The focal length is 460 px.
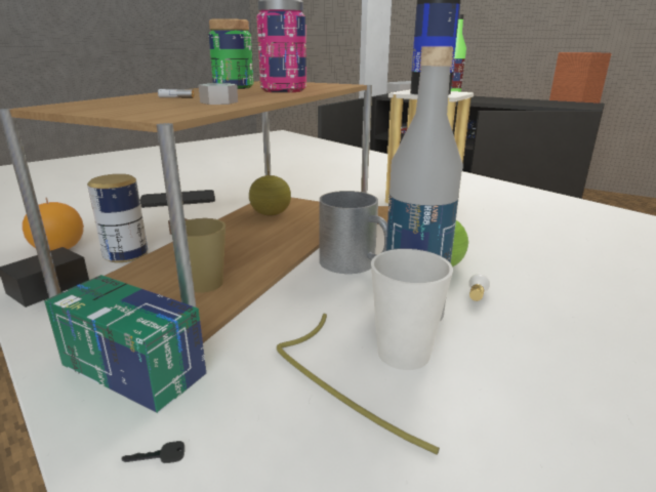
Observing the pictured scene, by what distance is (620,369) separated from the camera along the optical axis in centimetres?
46.7

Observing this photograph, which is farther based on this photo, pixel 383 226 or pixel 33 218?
pixel 383 226

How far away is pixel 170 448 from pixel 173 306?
0.12 metres

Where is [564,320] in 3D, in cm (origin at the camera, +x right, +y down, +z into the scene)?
(28.5, 9.0, 55.1)

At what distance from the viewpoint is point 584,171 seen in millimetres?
1580

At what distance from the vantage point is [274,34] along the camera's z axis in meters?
0.63

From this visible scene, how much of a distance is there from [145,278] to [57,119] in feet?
0.80

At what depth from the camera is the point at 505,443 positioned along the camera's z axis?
1.245 ft

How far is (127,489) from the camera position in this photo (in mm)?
338

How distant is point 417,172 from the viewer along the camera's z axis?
0.47 m

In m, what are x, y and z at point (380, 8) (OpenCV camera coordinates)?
(0.244, -1.098, 2.117)

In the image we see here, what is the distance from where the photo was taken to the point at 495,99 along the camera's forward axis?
5.886 ft

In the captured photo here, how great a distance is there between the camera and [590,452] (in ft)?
1.22

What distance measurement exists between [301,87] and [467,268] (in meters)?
0.36

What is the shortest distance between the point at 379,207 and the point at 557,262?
0.32m

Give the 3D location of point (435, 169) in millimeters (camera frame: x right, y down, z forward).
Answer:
(108, -77, 461)

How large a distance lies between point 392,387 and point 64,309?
316mm

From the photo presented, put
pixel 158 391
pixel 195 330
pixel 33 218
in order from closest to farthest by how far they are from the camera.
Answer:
pixel 158 391 < pixel 195 330 < pixel 33 218

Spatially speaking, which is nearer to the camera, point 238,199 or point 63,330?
point 63,330

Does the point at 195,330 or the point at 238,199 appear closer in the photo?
the point at 195,330

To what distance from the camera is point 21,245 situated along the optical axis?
2.447 feet

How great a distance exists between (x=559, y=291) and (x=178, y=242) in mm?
492

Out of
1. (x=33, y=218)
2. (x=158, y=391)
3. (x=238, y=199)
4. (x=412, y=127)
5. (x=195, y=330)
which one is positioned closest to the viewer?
(x=158, y=391)
